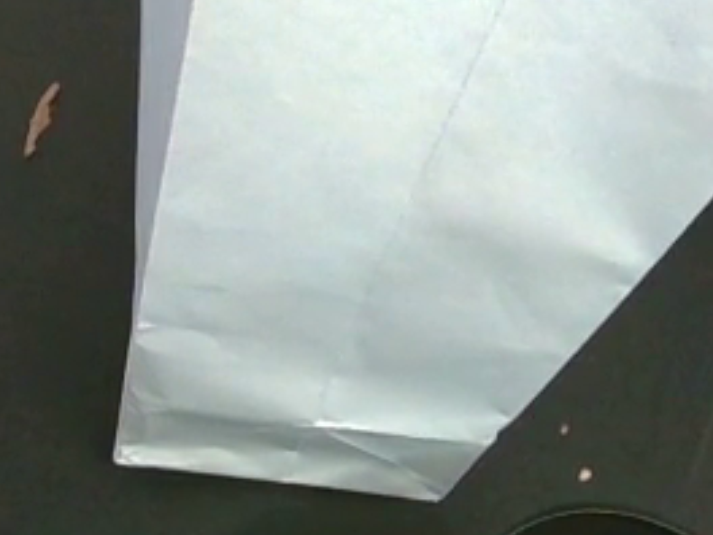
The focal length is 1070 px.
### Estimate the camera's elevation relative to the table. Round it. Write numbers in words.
thirty-four centimetres

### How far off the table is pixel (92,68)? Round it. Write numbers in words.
zero centimetres

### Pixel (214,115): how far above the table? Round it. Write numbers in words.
seventeen centimetres

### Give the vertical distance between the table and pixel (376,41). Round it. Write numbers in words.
twenty centimetres

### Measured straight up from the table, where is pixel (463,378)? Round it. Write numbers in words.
nine centimetres

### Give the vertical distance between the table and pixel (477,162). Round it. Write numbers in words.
seventeen centimetres

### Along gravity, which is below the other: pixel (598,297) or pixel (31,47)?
pixel (31,47)

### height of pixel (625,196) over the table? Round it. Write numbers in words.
seventeen centimetres

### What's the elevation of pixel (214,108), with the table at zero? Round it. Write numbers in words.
eighteen centimetres

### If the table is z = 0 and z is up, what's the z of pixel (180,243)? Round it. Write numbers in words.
thirteen centimetres

